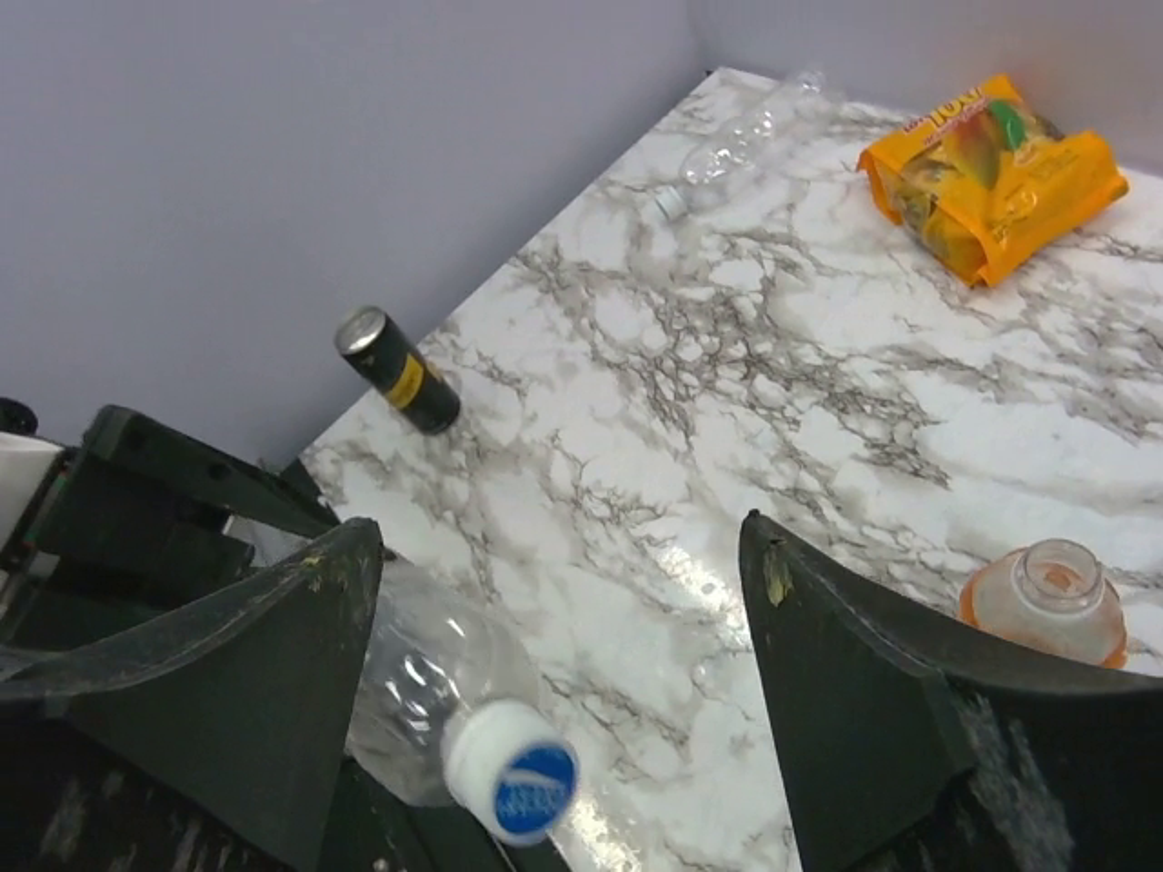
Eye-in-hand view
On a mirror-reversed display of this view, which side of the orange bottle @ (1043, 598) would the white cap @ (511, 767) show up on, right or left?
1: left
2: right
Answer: 2
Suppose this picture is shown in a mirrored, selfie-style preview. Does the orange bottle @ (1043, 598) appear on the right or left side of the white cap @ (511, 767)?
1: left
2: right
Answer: 1
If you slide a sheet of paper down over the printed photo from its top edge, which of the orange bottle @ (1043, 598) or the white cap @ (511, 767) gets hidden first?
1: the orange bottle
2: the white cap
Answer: 1
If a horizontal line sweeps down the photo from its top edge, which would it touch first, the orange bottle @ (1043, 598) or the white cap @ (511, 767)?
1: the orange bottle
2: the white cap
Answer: 1
